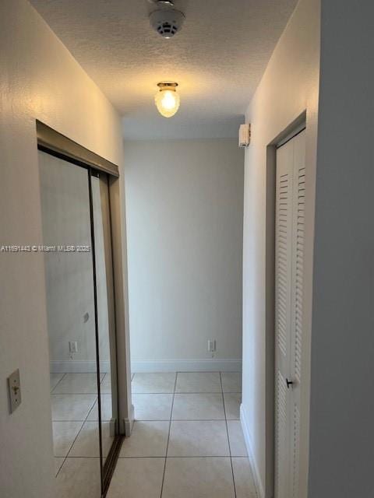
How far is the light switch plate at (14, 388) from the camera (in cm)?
112.2
